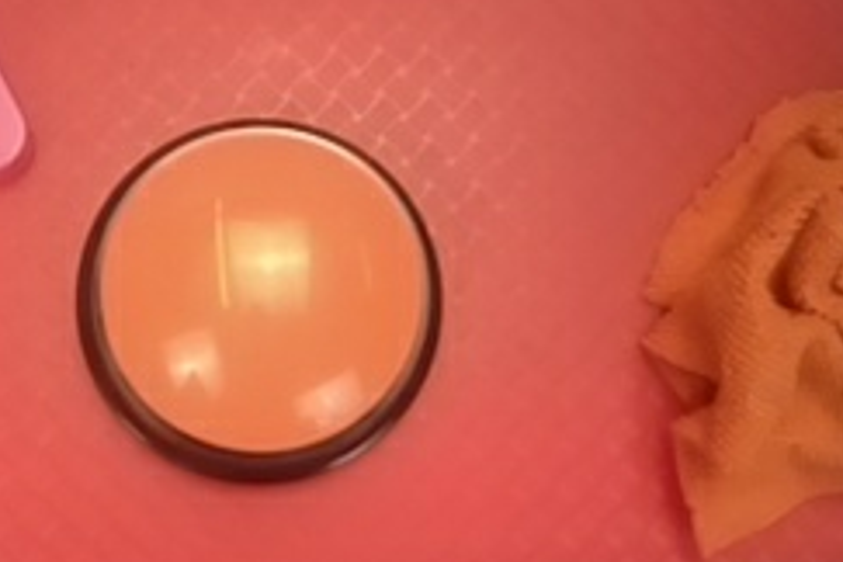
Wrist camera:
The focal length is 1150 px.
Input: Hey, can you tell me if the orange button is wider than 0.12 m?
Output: No
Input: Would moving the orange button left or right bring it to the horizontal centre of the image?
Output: Right
